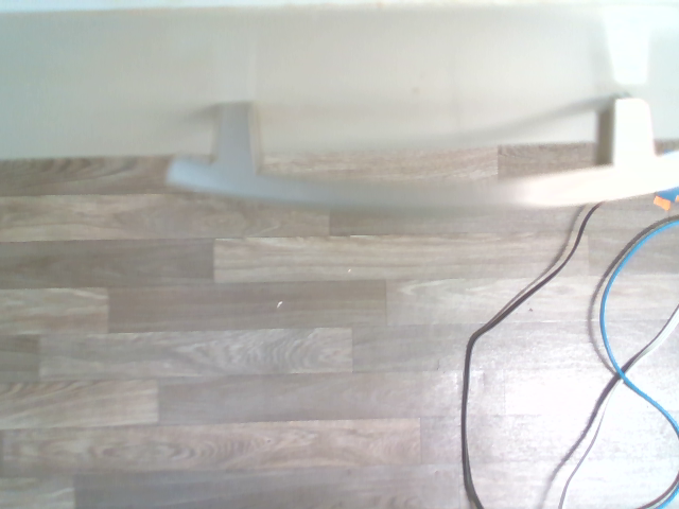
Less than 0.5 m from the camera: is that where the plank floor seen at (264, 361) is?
No
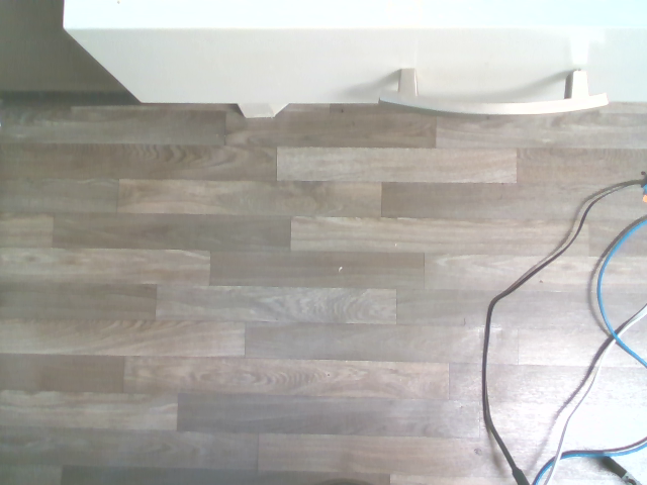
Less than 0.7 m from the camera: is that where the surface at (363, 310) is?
No
